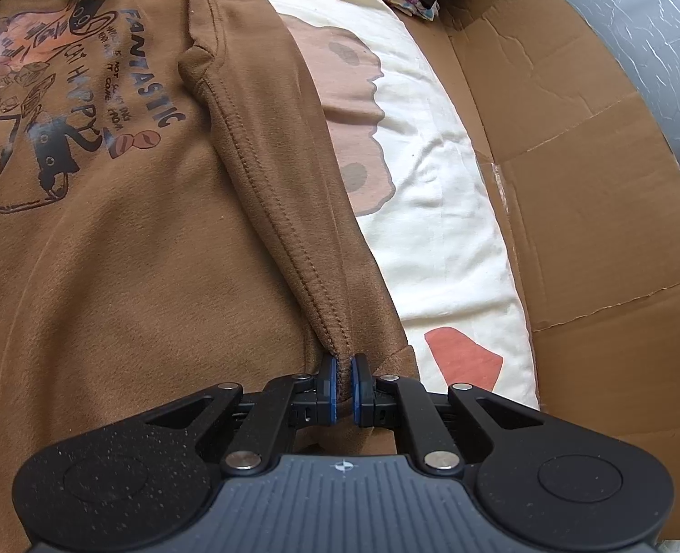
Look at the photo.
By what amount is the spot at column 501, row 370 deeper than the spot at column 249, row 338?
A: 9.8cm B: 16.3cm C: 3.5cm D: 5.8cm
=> A
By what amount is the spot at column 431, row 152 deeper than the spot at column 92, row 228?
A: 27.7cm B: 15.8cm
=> B
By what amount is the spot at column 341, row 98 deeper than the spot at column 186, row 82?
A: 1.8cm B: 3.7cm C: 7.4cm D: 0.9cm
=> C
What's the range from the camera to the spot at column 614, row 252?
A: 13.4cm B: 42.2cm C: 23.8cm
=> C
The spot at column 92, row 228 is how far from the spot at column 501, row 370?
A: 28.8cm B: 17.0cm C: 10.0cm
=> A
